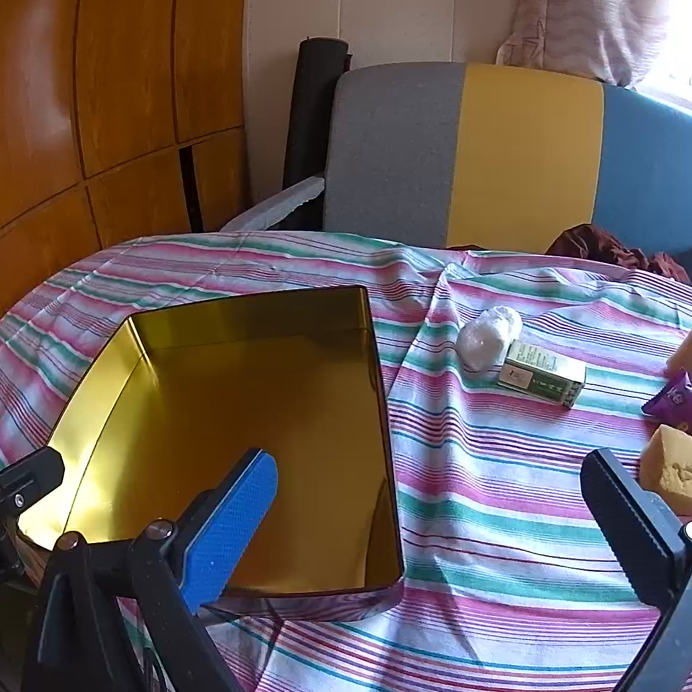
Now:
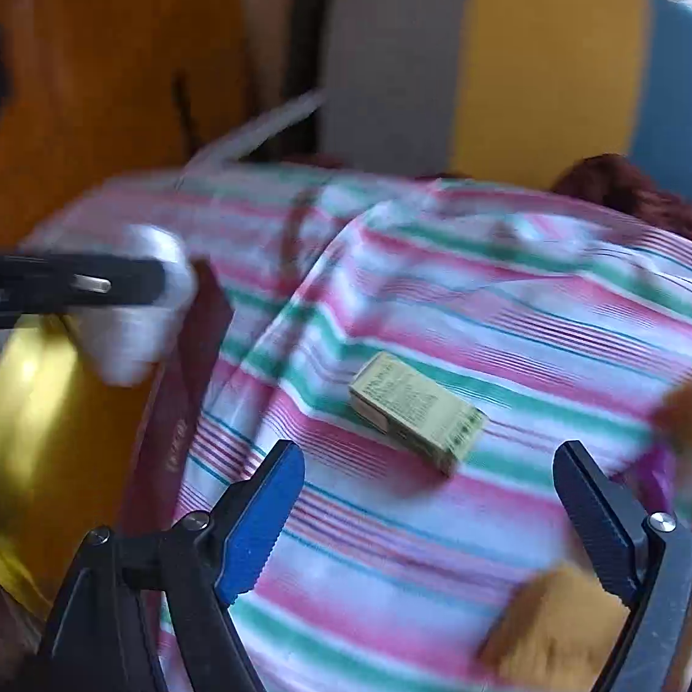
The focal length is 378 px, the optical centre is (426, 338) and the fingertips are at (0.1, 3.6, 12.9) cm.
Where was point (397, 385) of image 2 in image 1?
[533, 354]
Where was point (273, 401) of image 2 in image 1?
[447, 380]
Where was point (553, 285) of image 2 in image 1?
[587, 309]
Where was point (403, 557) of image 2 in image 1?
[571, 456]
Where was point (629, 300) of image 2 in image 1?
[633, 316]
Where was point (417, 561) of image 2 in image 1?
[579, 457]
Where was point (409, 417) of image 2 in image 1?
[549, 369]
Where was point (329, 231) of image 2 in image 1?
[425, 279]
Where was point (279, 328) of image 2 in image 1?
[422, 340]
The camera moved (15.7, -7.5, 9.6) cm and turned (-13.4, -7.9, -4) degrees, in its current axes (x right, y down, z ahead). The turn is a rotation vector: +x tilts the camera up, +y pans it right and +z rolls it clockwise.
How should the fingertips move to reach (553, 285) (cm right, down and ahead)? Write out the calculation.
Same point in image 1: (587, 309)
Lens distortion: too large to triangulate
Depth by eye ≈ 28.8 cm
Right of the camera ≈ 10.1 cm
Down from the camera ≈ -4.2 cm
Offset = (right, down, depth) - fingertips = (10.1, -4.2, 28.8) - (0.1, 3.6, 12.9) = (10.0, -7.8, 15.9) cm
Between the fingers? no
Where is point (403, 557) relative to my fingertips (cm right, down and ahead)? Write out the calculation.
Same point in image 1: (571, 456)
Lens distortion: too large to triangulate
Depth by eye ≈ 17.3 cm
Right of the camera ≈ -1.2 cm
Down from the camera ≈ 11.4 cm
Offset = (right, down, depth) - fingertips = (-1.2, 11.4, 17.3) - (0.1, 3.6, 12.9) = (-1.3, 7.8, 4.4) cm
Between the fingers? no
